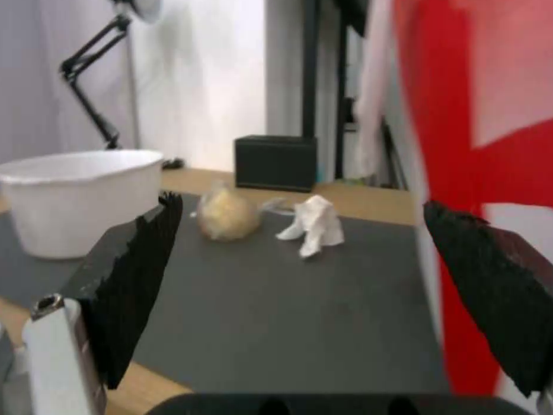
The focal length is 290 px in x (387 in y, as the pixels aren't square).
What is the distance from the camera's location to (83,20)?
1.045m

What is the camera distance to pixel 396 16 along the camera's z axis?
199 mm

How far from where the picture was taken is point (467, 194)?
148 mm

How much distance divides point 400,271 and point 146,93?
3.247ft

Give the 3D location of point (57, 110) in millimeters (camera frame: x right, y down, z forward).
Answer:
(-883, -294, 1166)

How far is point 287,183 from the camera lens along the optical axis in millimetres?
709

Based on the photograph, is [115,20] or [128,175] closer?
[128,175]

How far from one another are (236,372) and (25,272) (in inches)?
13.35

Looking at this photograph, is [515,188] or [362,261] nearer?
[515,188]

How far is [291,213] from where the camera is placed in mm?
562

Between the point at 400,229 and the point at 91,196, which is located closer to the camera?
the point at 91,196

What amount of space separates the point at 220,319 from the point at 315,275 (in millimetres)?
136

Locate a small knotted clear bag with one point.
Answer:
(226, 214)

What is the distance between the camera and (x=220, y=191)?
478mm

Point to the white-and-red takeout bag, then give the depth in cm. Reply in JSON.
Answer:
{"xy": [485, 110], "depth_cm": 13.3}

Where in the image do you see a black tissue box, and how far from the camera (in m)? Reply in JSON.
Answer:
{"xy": [275, 161], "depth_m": 0.706}

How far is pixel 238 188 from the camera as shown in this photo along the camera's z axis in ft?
2.495

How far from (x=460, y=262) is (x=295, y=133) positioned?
98.1 cm

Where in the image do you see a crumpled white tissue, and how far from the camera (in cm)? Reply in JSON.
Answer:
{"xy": [312, 224], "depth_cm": 41.8}

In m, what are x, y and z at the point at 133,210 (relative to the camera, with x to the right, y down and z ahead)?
(-0.216, 0.004, 0.438)

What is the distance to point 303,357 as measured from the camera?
26.9cm
